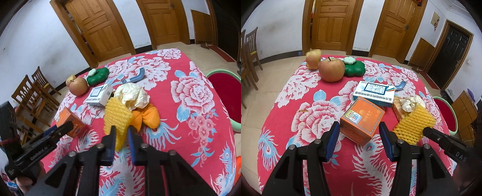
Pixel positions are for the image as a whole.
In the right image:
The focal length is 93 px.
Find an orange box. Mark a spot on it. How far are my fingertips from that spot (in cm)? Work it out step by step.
Where the fingertips would meet: at (360, 123), depth: about 13.1 cm
Orange box: at (361, 120), depth: about 10.6 cm
Forward = object depth - fingertip depth = 10.6 - 13.1 = -2.5 cm
Right of the fingertips: about 0.2 cm
Down from the fingertips: about -1.1 cm
Total distance = sqrt(forward^2 + right^2 + down^2) = sqrt((-2.5)^2 + 0.2^2 + (-1.1)^2) = 2.7 cm
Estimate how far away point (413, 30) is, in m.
1.395
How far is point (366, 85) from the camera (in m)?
0.216
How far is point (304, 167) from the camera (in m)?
0.099
